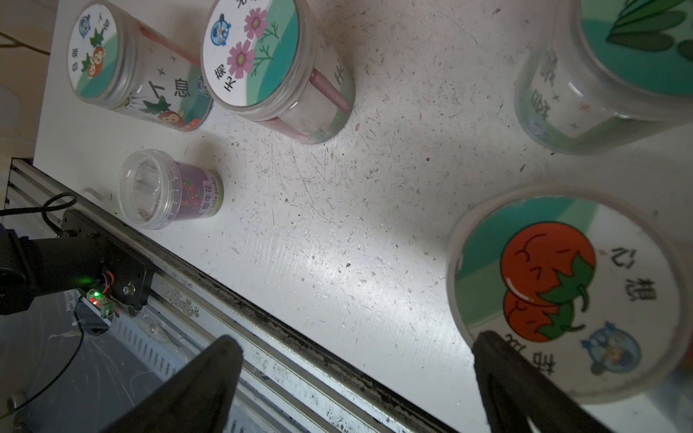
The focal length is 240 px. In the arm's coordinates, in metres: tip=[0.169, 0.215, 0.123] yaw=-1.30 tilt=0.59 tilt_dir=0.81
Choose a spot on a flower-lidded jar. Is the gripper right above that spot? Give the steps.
Flower-lidded jar: pixel (278, 75)
Spot straight below the gripper: (398, 280)
Offset right in the image: about -0.059 m
Offset up in the image: about 0.128 m
Image right, in the arm's axes = (cos(yaw), sin(yaw)) = (cos(-1.30), sin(-1.30)) = (0.267, -0.964)
Image up, in the arm's axes = (-sin(yaw), cos(yaw)) = (0.964, 0.267)
Move = offset right * image right + offset up * image up = -0.059 * (0.267, -0.964) + 0.128 * (0.964, 0.267) = (0.108, 0.091) m
Target = tip + move = (0.169, 0.215) + (0.108, 0.091) = (0.277, 0.306) m
Length of the move = sqrt(0.108^2 + 0.091^2) = 0.141 m
Lined up (within 0.02 m)? 0.141 >= 0.02, so no
